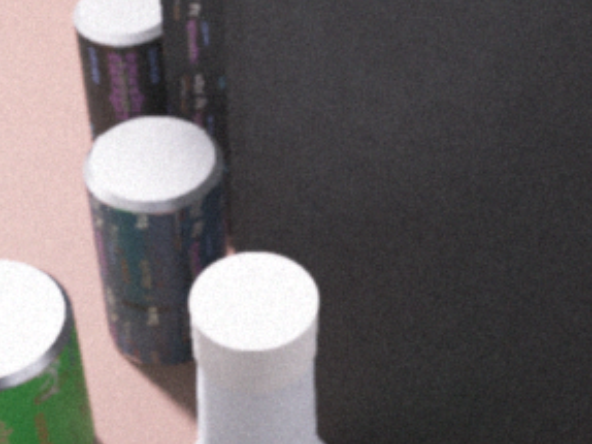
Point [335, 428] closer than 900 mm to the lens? Yes.
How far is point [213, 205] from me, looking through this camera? ~596 mm.
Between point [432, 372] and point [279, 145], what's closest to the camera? Point [279, 145].
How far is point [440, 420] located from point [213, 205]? ~148 mm.
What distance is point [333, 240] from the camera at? ~484 mm.
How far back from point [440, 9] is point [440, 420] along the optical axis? ~156 mm.
